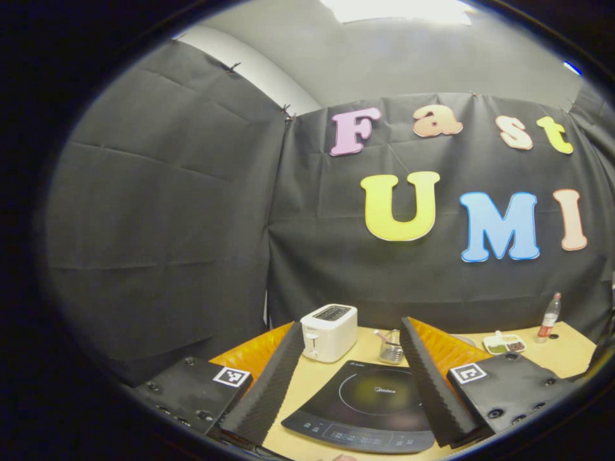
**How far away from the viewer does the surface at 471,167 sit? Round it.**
0.66 m

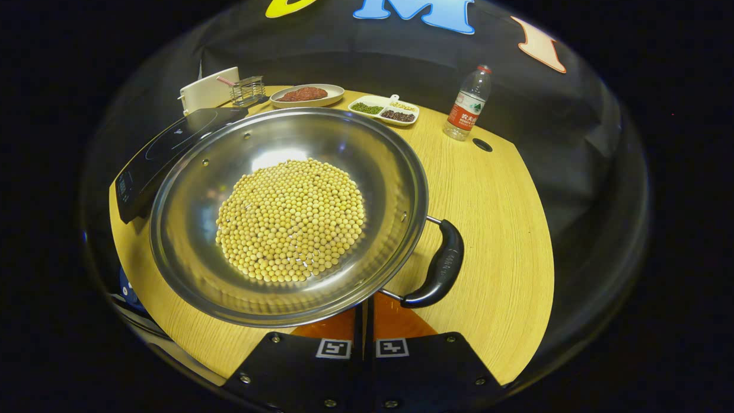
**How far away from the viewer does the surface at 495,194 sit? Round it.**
0.27 m

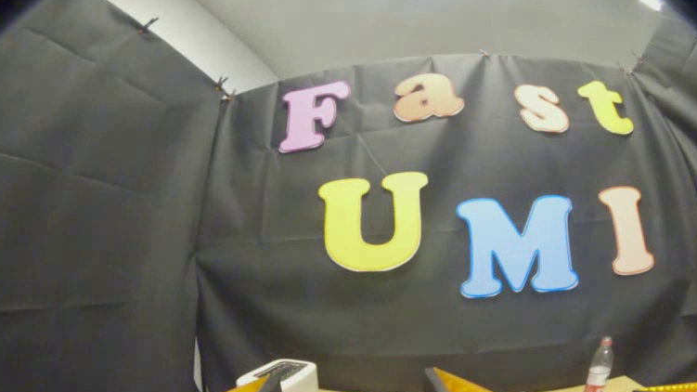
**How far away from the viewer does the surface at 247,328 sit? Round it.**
0.92 m

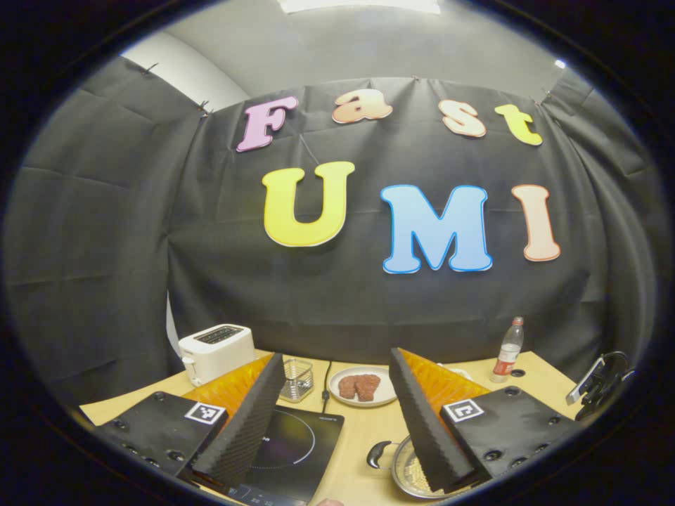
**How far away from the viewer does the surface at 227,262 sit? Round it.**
0.82 m

